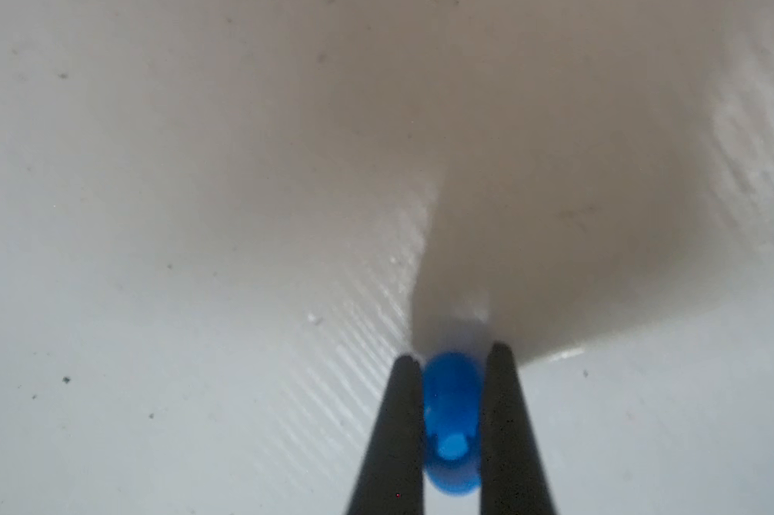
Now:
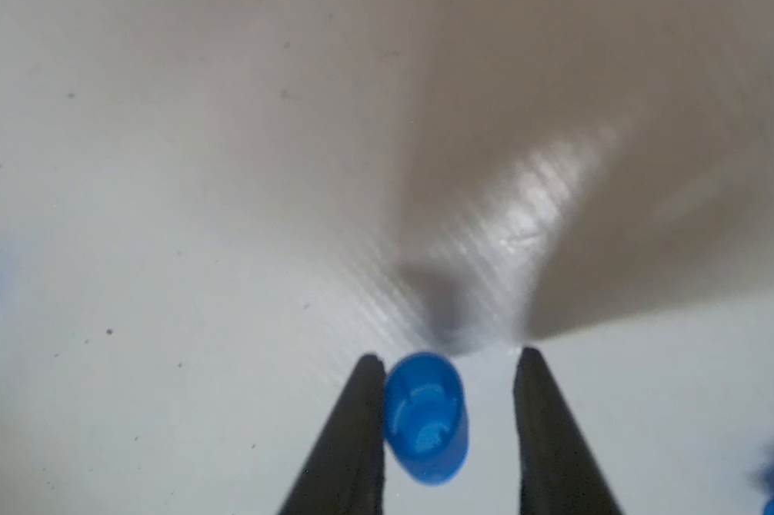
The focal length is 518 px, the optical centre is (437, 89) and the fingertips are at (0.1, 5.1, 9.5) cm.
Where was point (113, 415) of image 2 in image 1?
[55, 491]
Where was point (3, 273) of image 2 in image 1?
out of view
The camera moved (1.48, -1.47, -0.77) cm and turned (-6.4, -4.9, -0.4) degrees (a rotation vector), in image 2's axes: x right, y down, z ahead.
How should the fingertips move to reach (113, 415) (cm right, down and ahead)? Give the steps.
Same point in image 1: (55, 491)
Lens distortion: small
With the camera's turn undone = (55, 491) rotated by (6.4, 4.9, 0.4) degrees = (141, 385)
Parallax in y = 385 − 415 = -30 px
Pixels from centre = 385 − 89 = 296 px
Depth = (focal length × move down − pixels from centre × move ahead) ÷ parallax = (518 × (-1.47) − 296 × (-0.77)) ÷ (-30) = (-761.46 − (-227.92)) ÷ (-30) = -533.54 ÷ (-30) = 17.8 cm
Right of the camera ≈ -11.2 cm
Down from the camera ≈ 10.5 cm
From the fingertips = (right, down, depth) − fingertips = (-11.2, 10.5, 17.8) − (0.1, 5.1, 9.5) = (-11.3, 5.4, 8.3) cm
Between the fingers? no
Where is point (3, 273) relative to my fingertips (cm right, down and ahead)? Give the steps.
Same point in image 1: out of view, so can't triangulate
Estimated depth ≈ 15.1 cm
Right of the camera ≈ -12.7 cm
Down from the camera ≈ 5.0 cm
From the fingertips = (right, down, depth) − fingertips = (-12.7, 5.0, 15.1) − (0.1, 5.1, 9.5) = (-12.8, -0.1, 5.6) cm
Between the fingers? no
